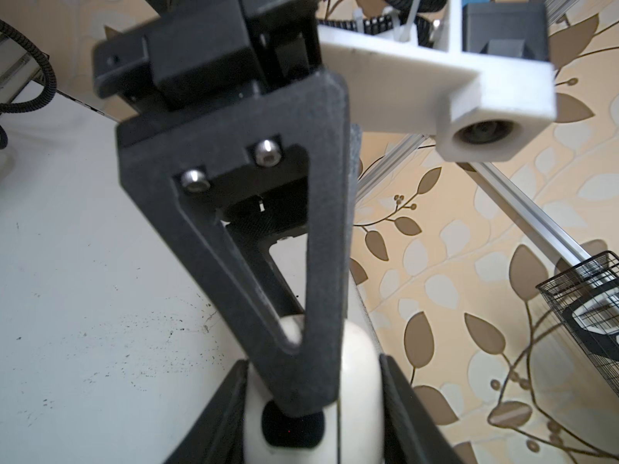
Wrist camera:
### Depth estimate for the surface at column 236, row 272, please. Roughly is fine. Use a full sentence.
The camera sees the surface at column 236, row 272 at a depth of 0.08 metres.

### Looking at this photo, what's the depth of the surface at column 366, row 439? Roughly is fine. Use a full sentence.
The camera sees the surface at column 366, row 439 at a depth of 0.08 metres.

### Let me know the depth of the surface at column 476, row 239. Roughly is fine. Use a full sentence.
From the look of it, the surface at column 476, row 239 is 0.58 metres from the camera.

